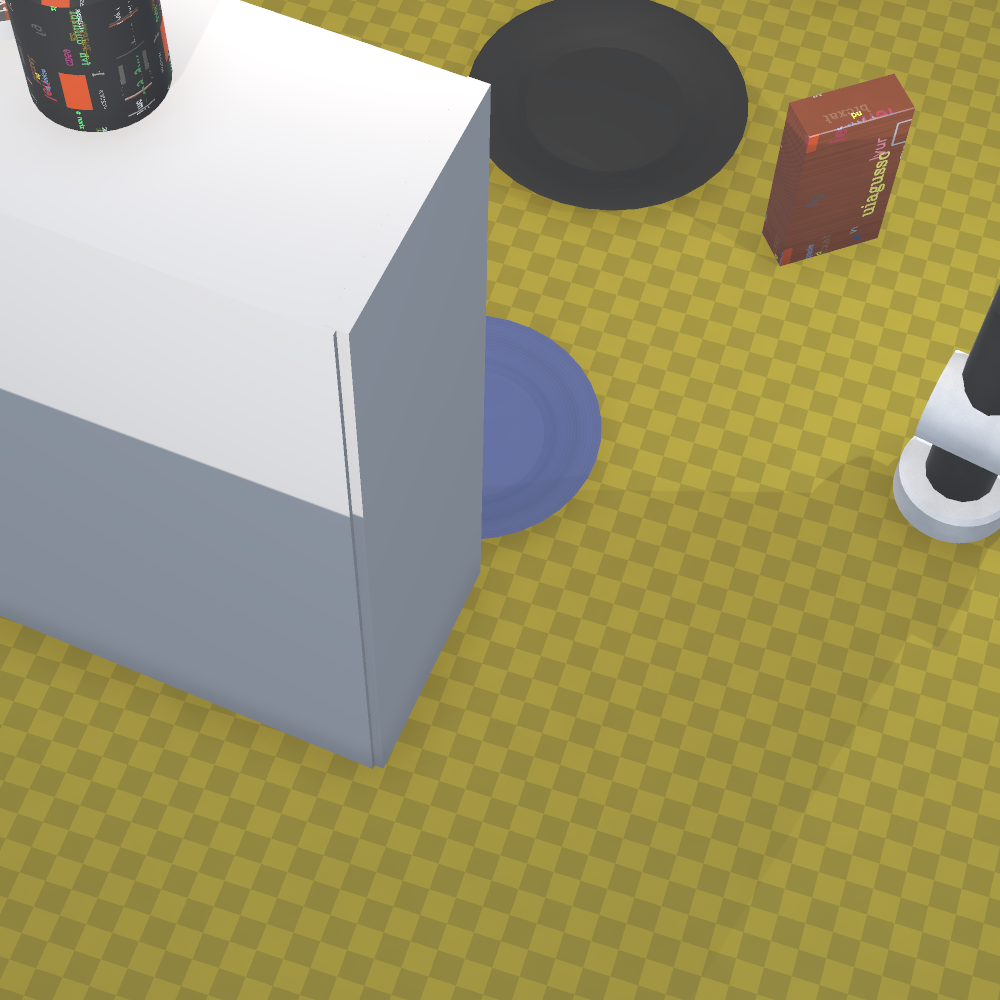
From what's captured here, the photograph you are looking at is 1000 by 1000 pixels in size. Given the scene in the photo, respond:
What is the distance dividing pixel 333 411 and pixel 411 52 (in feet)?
2.842

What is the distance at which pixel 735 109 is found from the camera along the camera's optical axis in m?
1.843

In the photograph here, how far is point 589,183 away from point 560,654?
18.00 inches

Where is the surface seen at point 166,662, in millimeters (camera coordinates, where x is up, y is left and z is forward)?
(-121, 249, 1526)

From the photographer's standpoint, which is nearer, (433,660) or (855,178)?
(433,660)

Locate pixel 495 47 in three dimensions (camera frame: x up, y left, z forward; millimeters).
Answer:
(415, 4, 1875)

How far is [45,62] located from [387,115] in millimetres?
184

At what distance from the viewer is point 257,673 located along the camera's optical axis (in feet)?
4.818

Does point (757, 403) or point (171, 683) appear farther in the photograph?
point (757, 403)

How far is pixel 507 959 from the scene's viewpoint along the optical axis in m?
1.461

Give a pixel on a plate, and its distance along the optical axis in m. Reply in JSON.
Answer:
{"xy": [611, 102], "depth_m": 1.859}

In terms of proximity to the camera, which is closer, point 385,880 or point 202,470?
point 202,470

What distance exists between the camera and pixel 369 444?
3.796 ft

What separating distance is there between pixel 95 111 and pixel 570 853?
0.681 meters

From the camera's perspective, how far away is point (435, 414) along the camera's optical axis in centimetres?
128.2

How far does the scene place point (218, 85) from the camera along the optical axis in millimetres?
1122

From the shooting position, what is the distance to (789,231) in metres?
1.732

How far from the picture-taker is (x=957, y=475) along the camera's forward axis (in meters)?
1.589
